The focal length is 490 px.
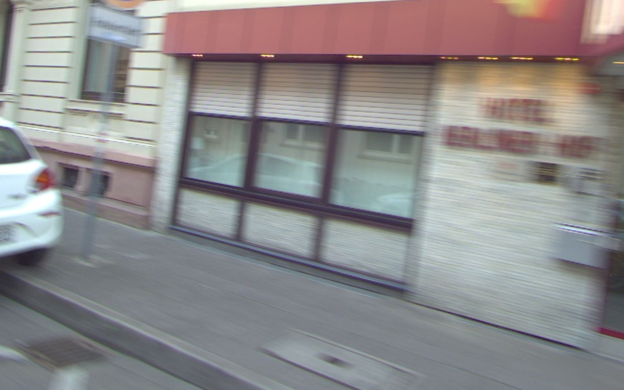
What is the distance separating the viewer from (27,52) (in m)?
9.23

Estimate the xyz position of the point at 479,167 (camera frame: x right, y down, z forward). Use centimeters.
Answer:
(169, -27, 505)

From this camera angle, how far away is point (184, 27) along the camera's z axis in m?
6.79

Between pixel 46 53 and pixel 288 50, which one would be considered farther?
pixel 46 53

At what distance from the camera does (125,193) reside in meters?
7.61

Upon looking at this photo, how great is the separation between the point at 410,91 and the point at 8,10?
29.6ft

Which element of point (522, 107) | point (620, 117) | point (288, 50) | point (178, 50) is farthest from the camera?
point (178, 50)

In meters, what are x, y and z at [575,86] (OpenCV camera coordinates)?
(2.44, -0.97, 4.60)

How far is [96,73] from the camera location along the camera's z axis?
910cm

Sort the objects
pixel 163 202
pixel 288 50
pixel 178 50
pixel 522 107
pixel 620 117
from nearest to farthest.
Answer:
pixel 620 117, pixel 522 107, pixel 288 50, pixel 178 50, pixel 163 202

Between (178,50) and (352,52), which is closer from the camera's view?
(352,52)

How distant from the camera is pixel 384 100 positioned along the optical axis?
5.67 m

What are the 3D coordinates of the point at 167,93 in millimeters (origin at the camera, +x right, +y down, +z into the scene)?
(-2185, -1474, 7326)

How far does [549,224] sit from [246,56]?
13.4 ft

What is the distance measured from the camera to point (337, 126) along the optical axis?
5911 mm

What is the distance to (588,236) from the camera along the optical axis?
4.49 meters

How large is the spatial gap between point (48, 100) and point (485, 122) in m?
7.62

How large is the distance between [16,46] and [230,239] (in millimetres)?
6162

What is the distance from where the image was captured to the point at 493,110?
4.94 metres

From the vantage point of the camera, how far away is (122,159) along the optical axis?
756cm

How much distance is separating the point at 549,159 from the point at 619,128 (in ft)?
2.02

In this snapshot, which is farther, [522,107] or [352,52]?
[352,52]

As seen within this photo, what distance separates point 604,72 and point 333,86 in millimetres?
2804
